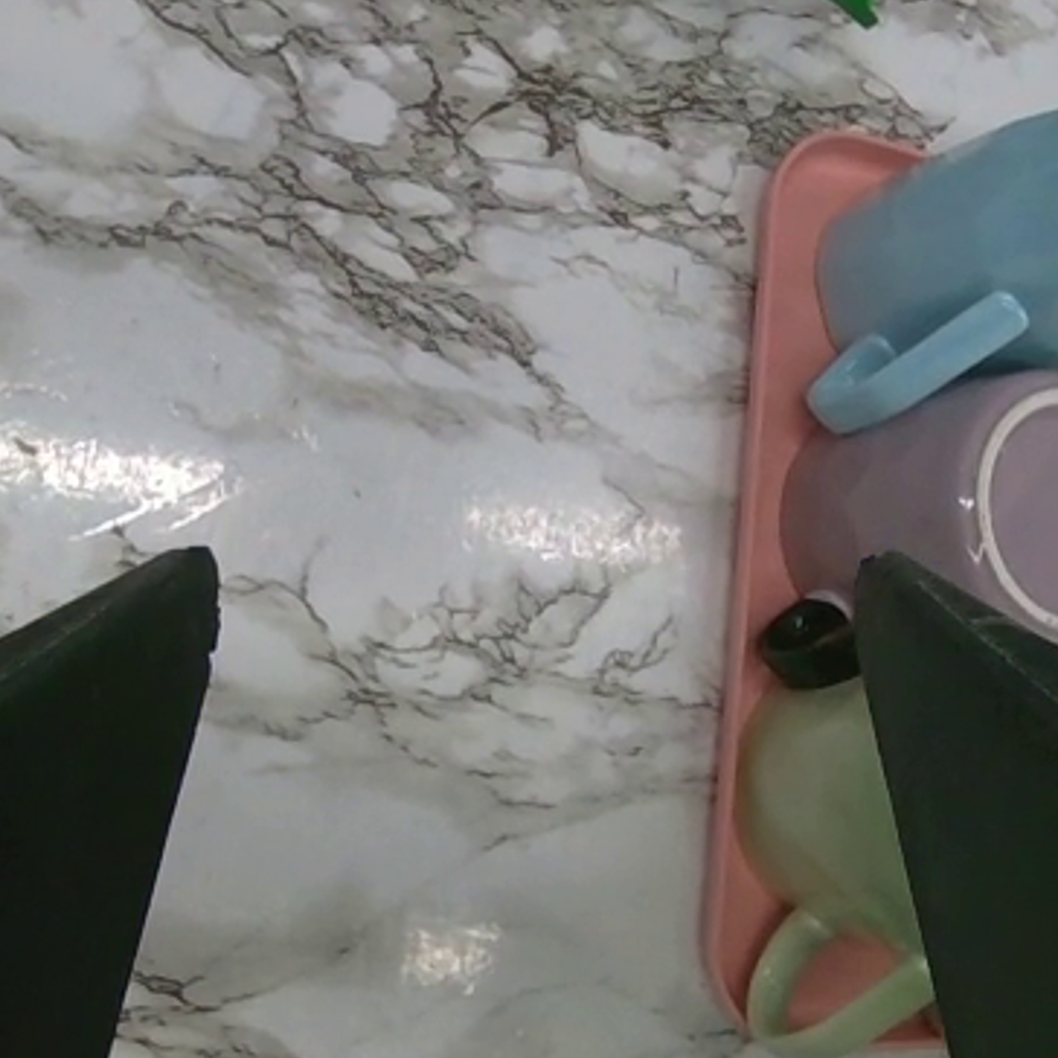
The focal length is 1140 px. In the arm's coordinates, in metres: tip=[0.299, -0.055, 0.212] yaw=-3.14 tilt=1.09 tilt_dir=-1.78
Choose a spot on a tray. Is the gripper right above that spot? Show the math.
Tray: at (762, 454)
Spot straight below the gripper: (311, 612)
Offset right in the image: about 0.147 m
Offset up in the image: about 0.054 m
Image right, in the arm's axes = (cos(yaw), sin(yaw)) = (cos(-3.14), sin(-3.14)) = (-1.000, -0.002)
Image up, in the arm's axes = (-sin(yaw), cos(yaw)) = (0.002, -1.000)
Move = offset right * image right + offset up * image up = 0.147 * (-1.000, -0.002) + 0.054 * (0.002, -1.000) = (-0.147, -0.054) m
New position = tip + move = (0.299, -0.055) + (-0.147, -0.054) = (0.152, -0.109) m
Length of the move = sqrt((-0.147)^2 + (-0.054)^2) = 0.157 m
Lined up (within 0.02 m)? 0.157 >= 0.02, so no
